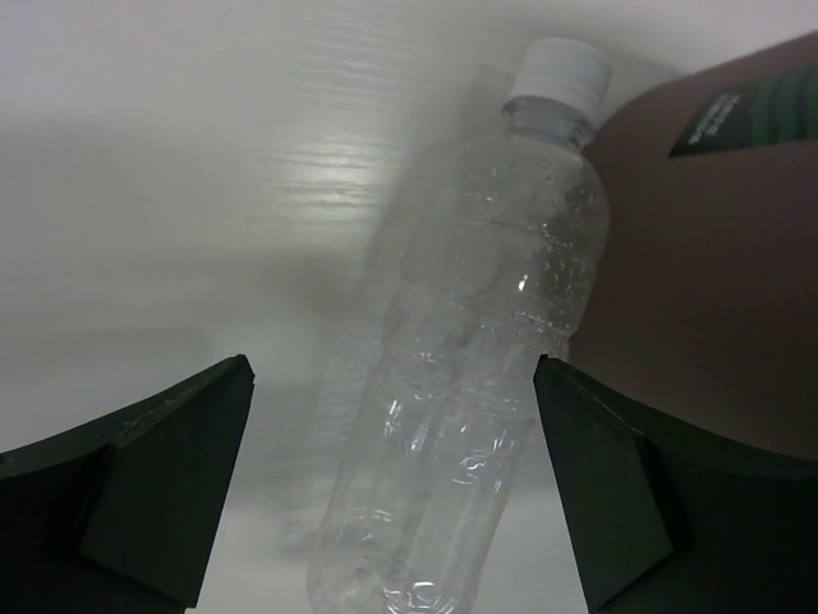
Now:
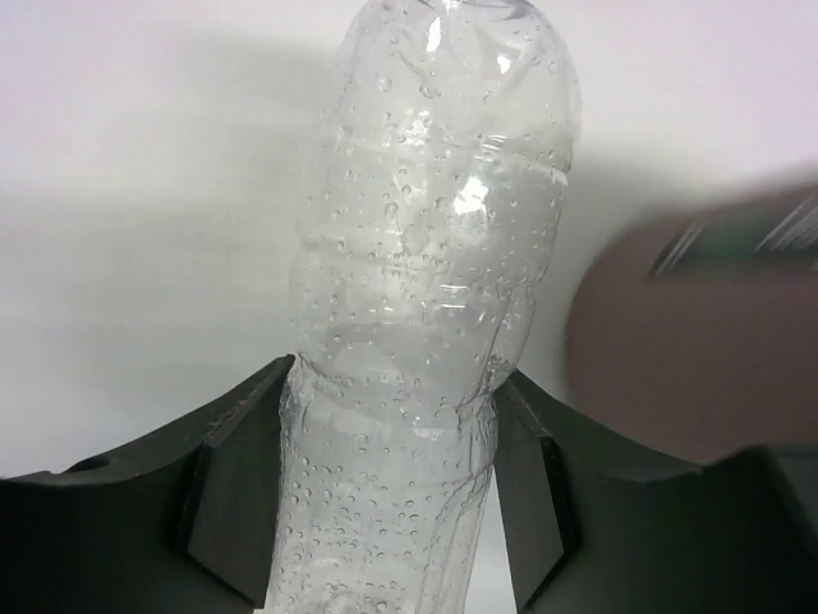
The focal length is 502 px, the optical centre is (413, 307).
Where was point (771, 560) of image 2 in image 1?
on the gripper
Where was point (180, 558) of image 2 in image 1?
on the gripper
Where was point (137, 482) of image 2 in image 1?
on the gripper
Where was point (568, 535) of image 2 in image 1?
on the gripper
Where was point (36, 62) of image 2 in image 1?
out of view
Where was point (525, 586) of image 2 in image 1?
on the gripper
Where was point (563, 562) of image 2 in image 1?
on the gripper
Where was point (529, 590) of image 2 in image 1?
on the gripper
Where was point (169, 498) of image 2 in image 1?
on the gripper
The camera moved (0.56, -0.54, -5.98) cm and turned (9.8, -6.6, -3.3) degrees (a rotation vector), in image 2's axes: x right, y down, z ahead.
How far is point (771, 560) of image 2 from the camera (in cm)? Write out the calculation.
In image 1: it moves with the camera, so can't triangulate
Depth ~ 3.5 cm
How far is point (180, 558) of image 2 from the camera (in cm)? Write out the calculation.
In image 1: it moves with the camera, so can't triangulate
Depth ~ 7.0 cm
